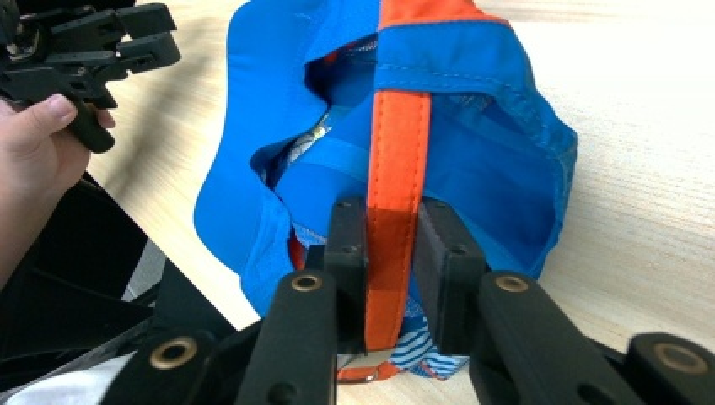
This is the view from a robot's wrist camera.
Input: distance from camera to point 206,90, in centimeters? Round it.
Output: ~33 centimetres.
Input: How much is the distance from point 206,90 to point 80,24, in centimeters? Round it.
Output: ~10 centimetres.
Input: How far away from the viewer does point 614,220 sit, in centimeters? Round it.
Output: ~13 centimetres.
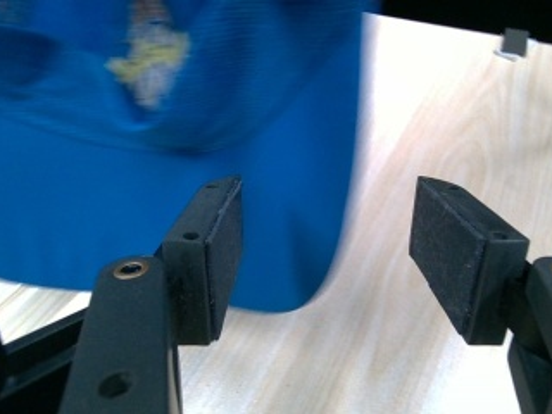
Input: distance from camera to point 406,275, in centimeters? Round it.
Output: ~19 centimetres.
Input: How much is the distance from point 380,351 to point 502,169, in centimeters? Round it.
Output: ~15 centimetres.
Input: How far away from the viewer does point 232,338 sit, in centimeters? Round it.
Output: ~18 centimetres.
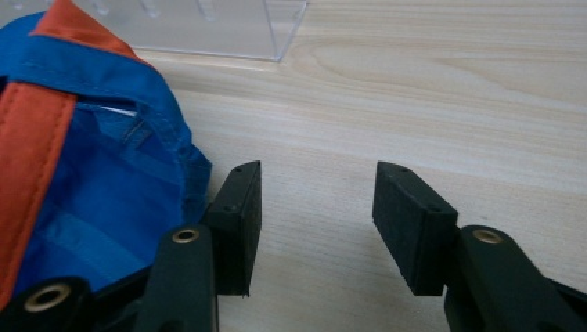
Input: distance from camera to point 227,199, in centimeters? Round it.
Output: ~8 centimetres.
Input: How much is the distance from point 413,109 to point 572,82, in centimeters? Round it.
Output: ~7 centimetres.
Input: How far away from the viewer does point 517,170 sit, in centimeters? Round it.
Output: ~12 centimetres.
